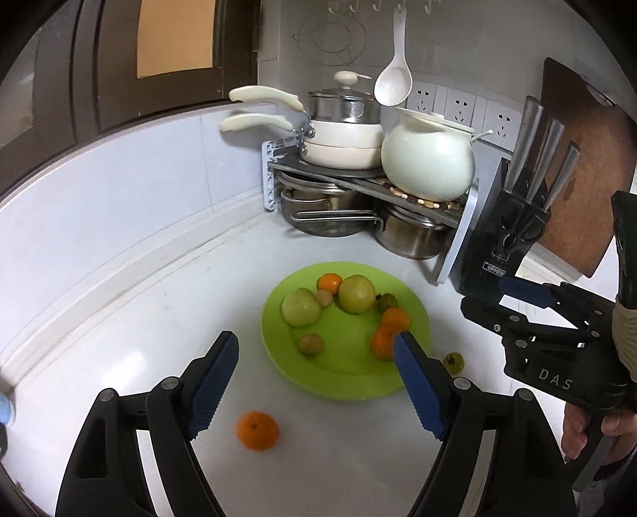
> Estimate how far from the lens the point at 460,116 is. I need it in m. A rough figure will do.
The depth is 0.36 m.
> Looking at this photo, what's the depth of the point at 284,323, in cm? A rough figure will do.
It's 30 cm away.
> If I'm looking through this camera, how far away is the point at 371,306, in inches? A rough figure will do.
Its depth is about 12 in.
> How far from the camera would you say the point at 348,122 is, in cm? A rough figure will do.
About 36 cm from the camera.
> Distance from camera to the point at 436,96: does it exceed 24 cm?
Yes.
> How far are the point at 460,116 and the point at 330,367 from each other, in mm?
That's roughly 510 mm.
